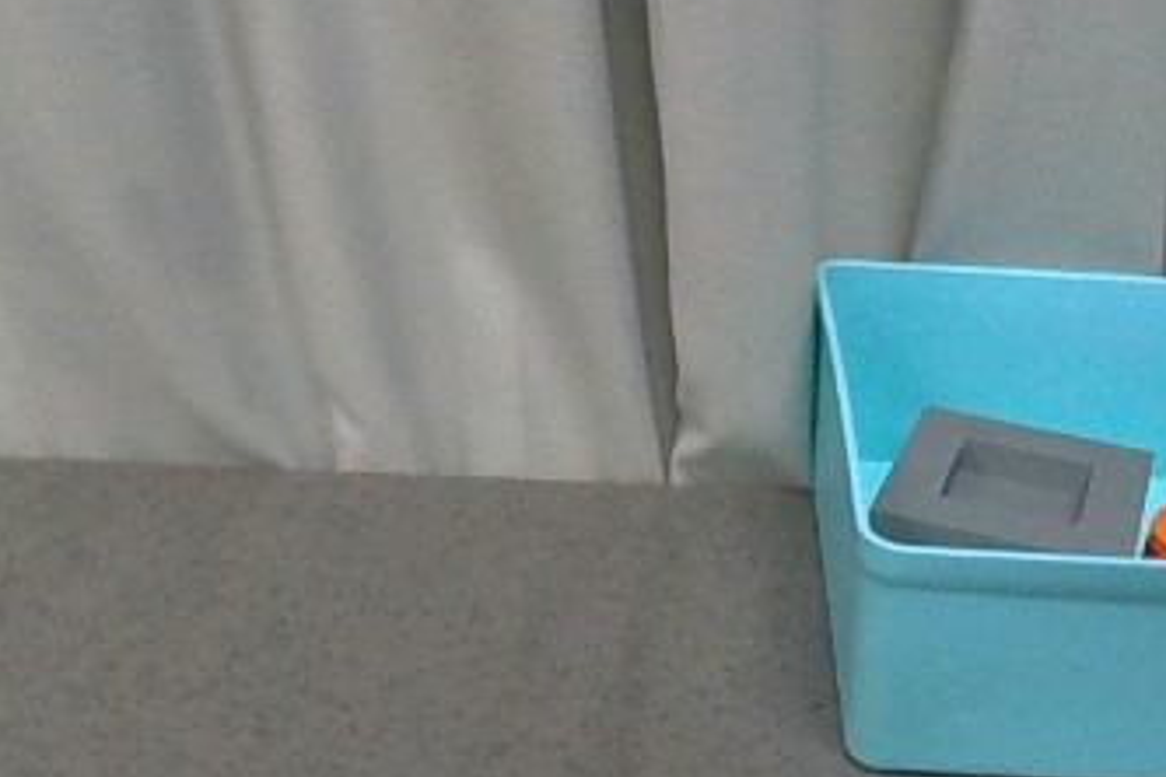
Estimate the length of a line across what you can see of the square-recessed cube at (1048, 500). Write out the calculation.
Real size ~ 8.8 cm
Edge pixels: (895, 469), (1138, 518)
Size in the image = sqrt((1138 - 895)**2 + (518 - 469)**2) = 248 px
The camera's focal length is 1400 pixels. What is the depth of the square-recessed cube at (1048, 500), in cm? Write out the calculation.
Depth = focal length * real size / size in the image = 1400 * 8.8 / 248 = 49.7 cm
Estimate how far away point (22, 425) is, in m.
0.67
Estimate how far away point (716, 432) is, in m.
0.65
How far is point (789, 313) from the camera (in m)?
0.62
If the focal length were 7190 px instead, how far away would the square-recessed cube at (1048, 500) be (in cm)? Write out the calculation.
Depth = focal length * real size / size in the image = 7190 * 8.8 / 248 = 255.1 cm
